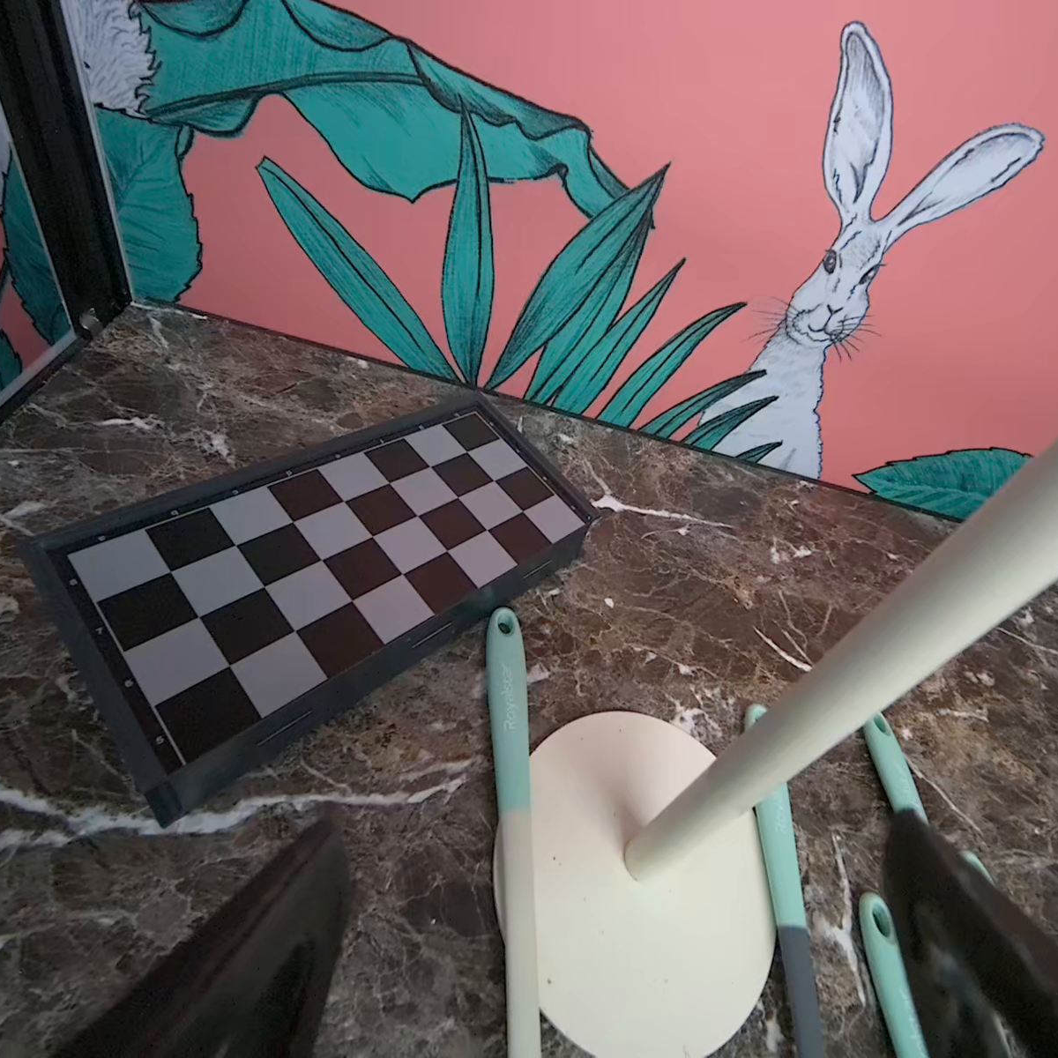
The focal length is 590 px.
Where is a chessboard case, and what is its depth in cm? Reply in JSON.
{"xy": [176, 784], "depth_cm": 22.1}
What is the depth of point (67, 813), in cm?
22.8
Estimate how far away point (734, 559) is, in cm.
44.3
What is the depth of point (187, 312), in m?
0.448
